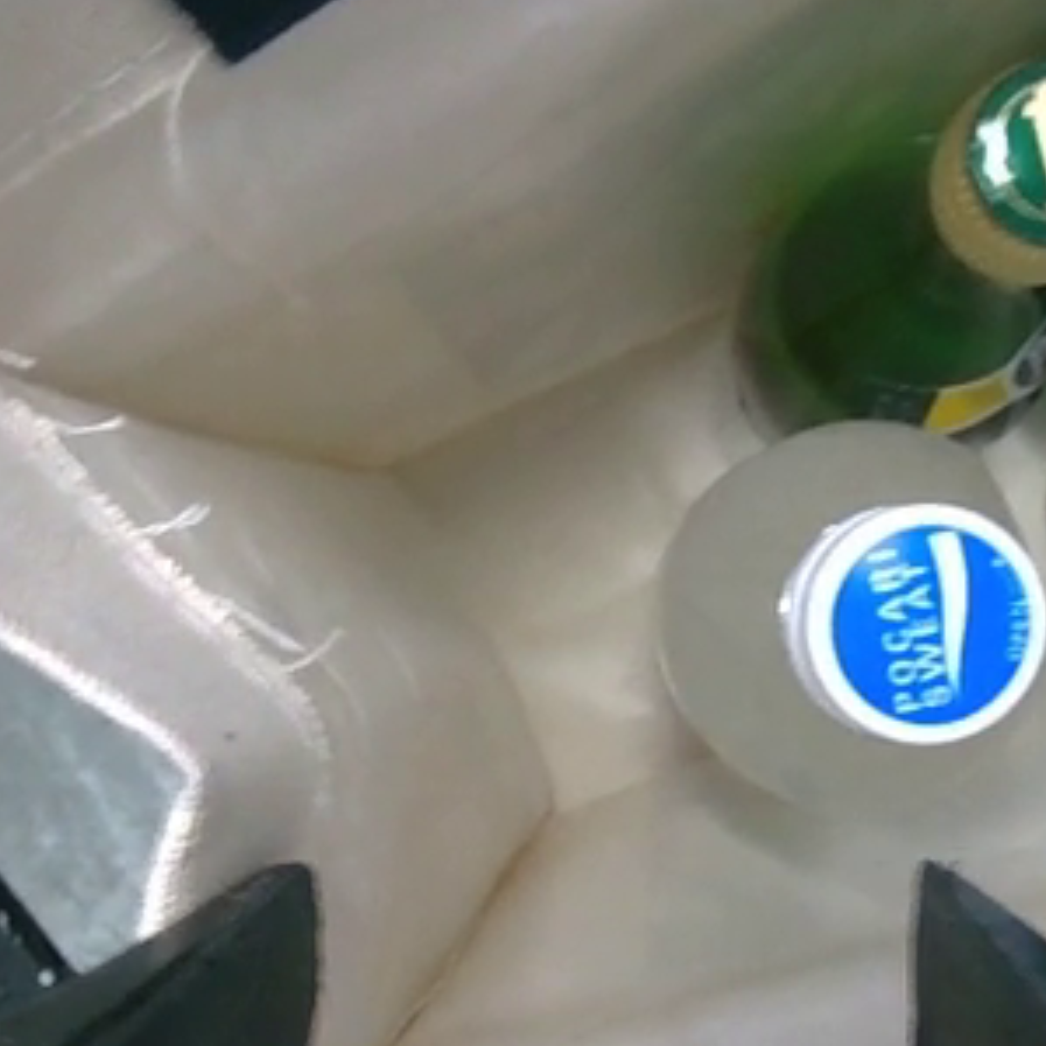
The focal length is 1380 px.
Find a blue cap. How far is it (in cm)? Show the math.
Pixel: (914, 613)
Edge pixels: (914, 505), (914, 743)
Apparent size = 743 − 505 = 238 px
Physical size ≈ 2.9 cm
Distance from the camera = focal length × physical size ÷ apparent size = 1380 × 2.9 ÷ 238 = 16.8 cm
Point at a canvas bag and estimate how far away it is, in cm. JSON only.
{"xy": [75, 376], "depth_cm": 16.3}
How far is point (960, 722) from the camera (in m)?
0.17
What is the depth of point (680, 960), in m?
0.23
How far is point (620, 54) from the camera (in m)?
0.18
